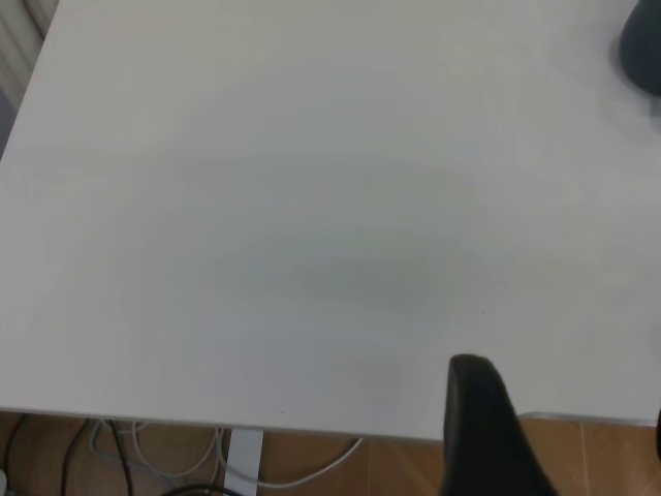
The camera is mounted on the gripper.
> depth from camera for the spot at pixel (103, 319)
48 cm
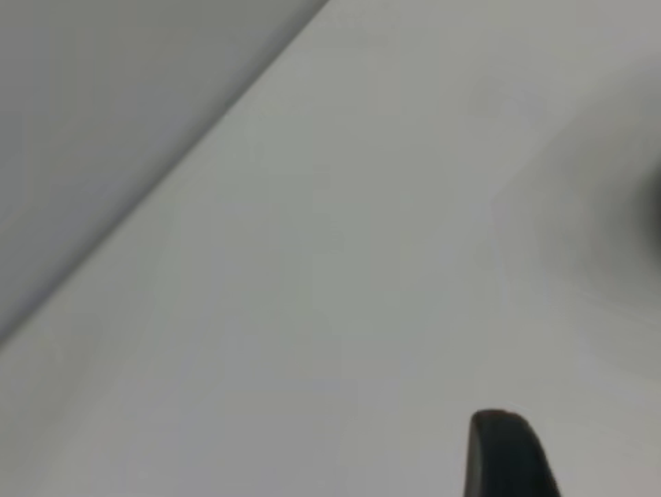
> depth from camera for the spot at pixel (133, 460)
43 cm
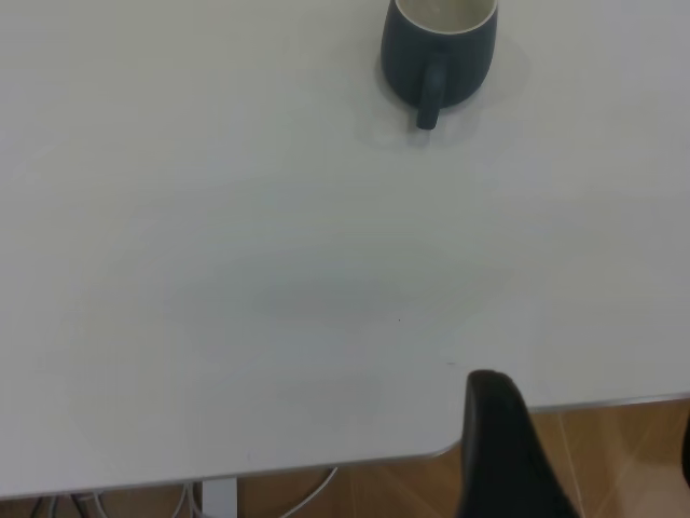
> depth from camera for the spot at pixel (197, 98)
57 cm
